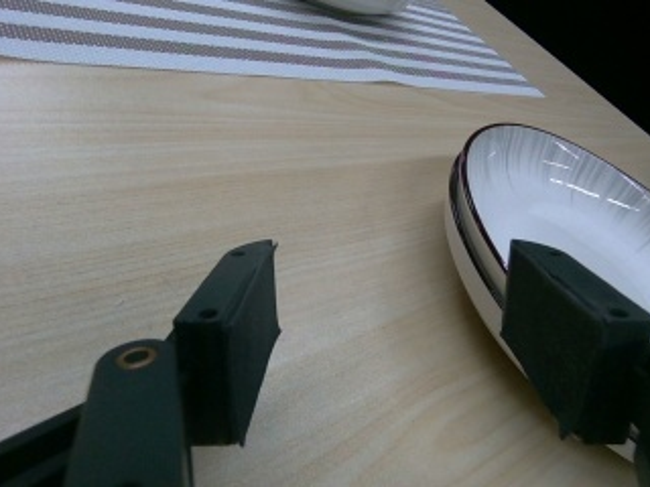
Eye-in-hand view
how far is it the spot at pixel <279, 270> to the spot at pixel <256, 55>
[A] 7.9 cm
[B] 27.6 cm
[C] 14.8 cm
C
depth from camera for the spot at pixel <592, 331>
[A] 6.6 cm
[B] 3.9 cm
A
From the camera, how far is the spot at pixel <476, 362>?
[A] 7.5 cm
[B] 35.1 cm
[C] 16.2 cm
C
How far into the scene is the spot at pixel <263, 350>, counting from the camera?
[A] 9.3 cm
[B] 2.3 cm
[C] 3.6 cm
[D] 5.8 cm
A
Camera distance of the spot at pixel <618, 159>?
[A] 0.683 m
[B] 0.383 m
B
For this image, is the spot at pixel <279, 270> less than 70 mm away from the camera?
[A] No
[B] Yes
A
